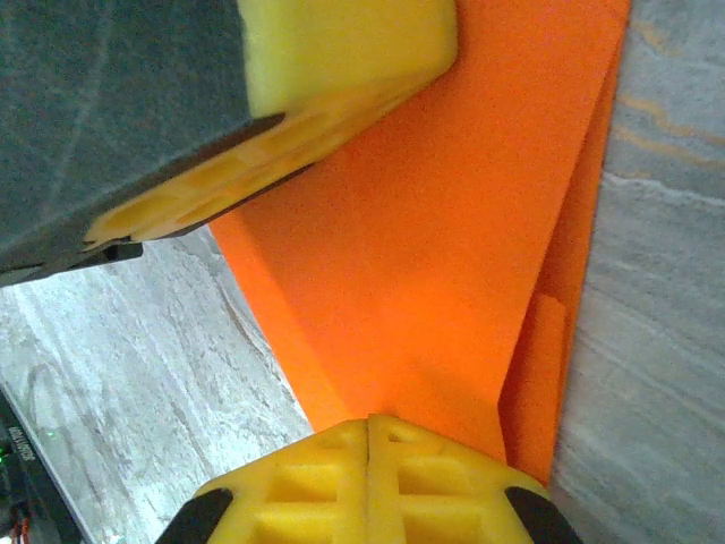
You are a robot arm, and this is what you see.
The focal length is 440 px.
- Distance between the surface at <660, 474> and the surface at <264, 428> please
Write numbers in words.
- Nine centimetres.
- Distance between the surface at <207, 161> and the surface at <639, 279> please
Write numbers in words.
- Six centimetres.
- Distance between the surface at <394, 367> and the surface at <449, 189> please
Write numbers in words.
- Four centimetres.
